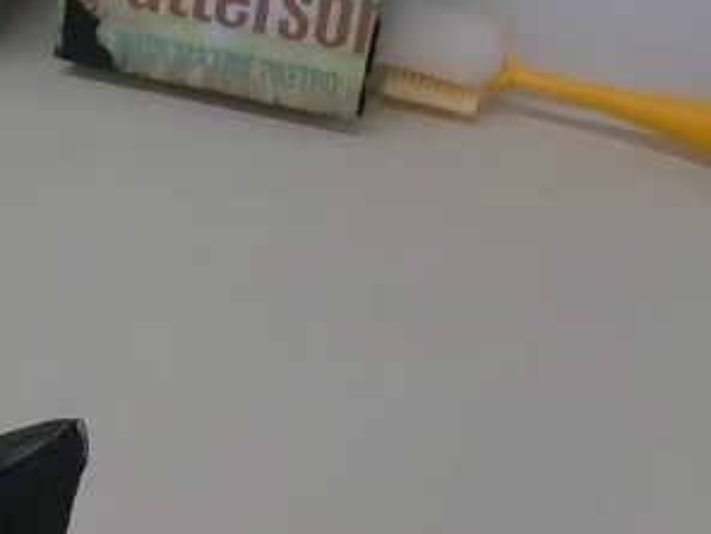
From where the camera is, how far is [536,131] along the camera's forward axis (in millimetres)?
592

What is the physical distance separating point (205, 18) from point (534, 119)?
0.212 meters

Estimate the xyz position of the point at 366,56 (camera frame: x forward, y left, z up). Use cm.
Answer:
(54.6, -0.5, 11.8)

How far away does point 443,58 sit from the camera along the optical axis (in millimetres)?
591

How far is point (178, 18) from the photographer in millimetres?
544

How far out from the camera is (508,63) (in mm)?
611

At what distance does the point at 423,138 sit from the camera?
1.845 feet

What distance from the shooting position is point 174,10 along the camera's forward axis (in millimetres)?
544

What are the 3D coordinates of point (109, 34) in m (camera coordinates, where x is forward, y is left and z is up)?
(0.549, 0.142, 0.132)

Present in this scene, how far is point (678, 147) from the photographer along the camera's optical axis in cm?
60.8

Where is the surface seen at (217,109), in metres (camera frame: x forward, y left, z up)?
(0.547, 0.080, 0.089)

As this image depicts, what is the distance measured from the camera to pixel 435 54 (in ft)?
1.940

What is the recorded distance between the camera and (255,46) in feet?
1.793
